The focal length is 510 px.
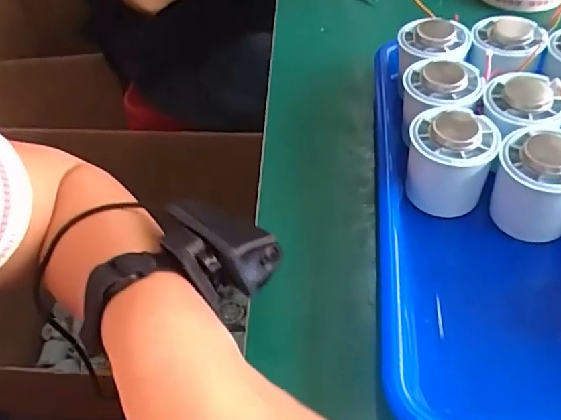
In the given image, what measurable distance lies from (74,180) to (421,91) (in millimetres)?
242

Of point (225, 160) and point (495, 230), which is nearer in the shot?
point (495, 230)

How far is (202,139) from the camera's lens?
34.40 inches

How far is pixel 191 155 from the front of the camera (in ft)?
2.915

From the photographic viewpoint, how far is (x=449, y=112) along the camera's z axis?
32.2 cm

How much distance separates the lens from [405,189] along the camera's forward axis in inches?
13.65

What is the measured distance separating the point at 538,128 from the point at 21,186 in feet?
1.010

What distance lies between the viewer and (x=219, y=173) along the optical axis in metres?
0.893

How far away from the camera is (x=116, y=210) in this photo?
31.4 cm

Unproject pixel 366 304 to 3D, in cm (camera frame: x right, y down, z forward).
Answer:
(5.2, 5.6, 30.3)

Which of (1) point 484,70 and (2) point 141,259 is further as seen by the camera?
(1) point 484,70

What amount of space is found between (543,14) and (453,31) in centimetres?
18.0

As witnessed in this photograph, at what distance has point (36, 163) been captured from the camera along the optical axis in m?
0.346

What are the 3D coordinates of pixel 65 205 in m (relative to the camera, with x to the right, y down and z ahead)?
(-0.140, -0.003, 0.349)

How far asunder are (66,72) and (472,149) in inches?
39.81

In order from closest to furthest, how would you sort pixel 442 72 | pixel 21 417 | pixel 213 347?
1. pixel 213 347
2. pixel 442 72
3. pixel 21 417

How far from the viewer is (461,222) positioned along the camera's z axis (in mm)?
333

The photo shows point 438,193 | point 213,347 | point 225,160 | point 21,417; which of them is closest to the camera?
point 213,347

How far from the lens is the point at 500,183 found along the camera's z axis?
12.07 inches

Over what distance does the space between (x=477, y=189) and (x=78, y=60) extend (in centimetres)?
96.0

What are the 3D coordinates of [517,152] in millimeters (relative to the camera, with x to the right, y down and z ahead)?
(144, -35, 299)

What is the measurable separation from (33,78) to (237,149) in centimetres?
58.3

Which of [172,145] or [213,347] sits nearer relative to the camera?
[213,347]
